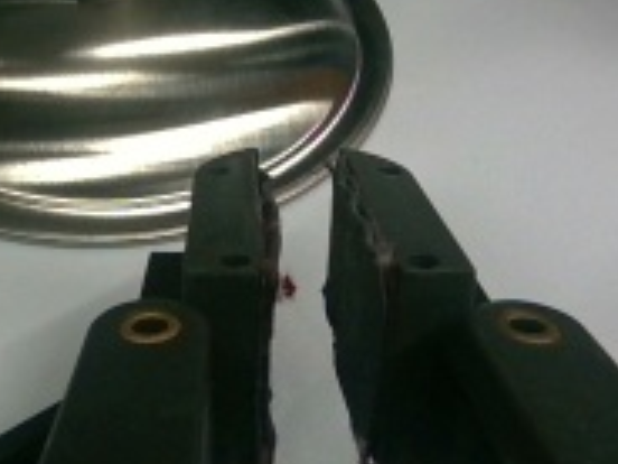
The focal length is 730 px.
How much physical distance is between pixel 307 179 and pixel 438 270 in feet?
0.271

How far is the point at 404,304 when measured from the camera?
2.94 inches

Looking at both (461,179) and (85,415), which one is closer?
(85,415)

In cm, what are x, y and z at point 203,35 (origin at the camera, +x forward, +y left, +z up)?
(16.4, 2.5, 4.5)

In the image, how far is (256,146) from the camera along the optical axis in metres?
0.156

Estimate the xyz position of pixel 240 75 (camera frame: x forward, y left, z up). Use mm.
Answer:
(162, 16, 35)

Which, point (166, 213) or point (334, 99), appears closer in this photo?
point (166, 213)

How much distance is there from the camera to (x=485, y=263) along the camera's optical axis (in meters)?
0.152

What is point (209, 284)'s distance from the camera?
0.075 metres

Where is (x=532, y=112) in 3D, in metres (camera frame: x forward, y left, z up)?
(0.185, -0.054, 0.030)

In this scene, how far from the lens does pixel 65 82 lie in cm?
15.1

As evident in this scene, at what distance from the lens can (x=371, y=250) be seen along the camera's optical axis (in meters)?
0.080

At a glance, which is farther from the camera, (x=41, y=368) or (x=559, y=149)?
(x=559, y=149)

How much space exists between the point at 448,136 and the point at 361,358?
10.2 cm

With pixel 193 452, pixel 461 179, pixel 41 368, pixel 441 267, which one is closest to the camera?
pixel 193 452

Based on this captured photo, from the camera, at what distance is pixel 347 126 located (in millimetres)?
166

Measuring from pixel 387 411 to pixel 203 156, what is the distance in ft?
0.280

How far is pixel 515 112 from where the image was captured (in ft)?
0.605

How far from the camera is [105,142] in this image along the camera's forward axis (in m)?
0.147

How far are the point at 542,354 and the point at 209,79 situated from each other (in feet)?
0.360

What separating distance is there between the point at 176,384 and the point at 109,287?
0.073 meters

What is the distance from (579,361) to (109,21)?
0.128 m

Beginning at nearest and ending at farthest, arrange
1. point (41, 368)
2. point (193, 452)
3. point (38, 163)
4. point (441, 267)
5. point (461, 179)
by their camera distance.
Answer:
1. point (193, 452)
2. point (441, 267)
3. point (41, 368)
4. point (38, 163)
5. point (461, 179)
